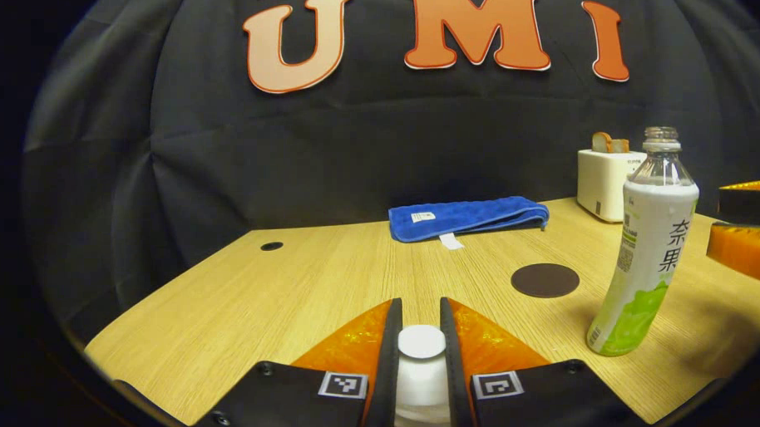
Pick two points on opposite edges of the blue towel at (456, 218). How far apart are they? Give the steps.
Actual span ≈ 35.2 cm
Endpoints: (390, 225), (547, 209)
Span in pixels = √((547 − 390)² + (225 − 209)²) = 158 px
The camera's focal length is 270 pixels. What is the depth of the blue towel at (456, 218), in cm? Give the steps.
Distance = focal length × actual span ÷ span in pixels = 270 × 35.2 ÷ 158 = 60.2 cm
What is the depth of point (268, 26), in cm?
49.6
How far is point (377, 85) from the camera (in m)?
0.57
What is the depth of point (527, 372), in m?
0.06
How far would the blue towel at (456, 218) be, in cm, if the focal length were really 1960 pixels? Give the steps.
Distance = focal length × actual span ÷ span in pixels = 1960 × 35.2 ÷ 158 = 436.7 cm
